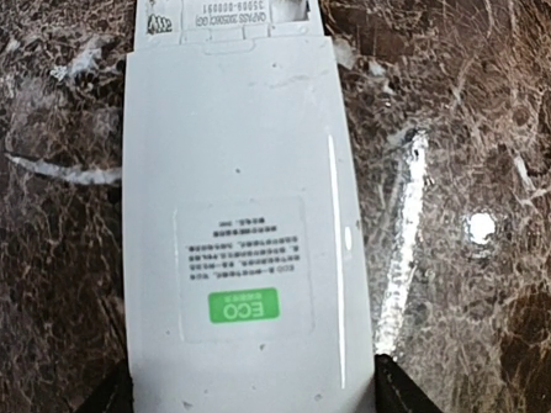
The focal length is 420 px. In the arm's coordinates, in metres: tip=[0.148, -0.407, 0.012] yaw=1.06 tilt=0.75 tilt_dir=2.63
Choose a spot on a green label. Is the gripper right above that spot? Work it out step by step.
Green label: at (247, 305)
Spot straight below the gripper: (256, 379)
Error right in the image ≈ -0.002 m
Error up in the image ≈ 0.020 m
Image right, in the arm's axes = (cos(yaw), sin(yaw)) = (cos(1.06), sin(1.06)) = (0.489, 0.872)
Image up, in the arm's axes = (-sin(yaw), cos(yaw)) = (-0.872, 0.489)
Move = error right * image right + error up * image up = -0.002 * (0.489, 0.872) + 0.020 * (-0.872, 0.489) = (-0.018, 0.008) m
Target = tip + move = (0.148, -0.407) + (-0.018, 0.008) = (0.130, -0.399) m
Distance to move = sqrt((-0.018)^2 + 0.008^2) = 0.01970 m
Lined up (within 0.02 m)? 0.01970 < 0.02, so yes
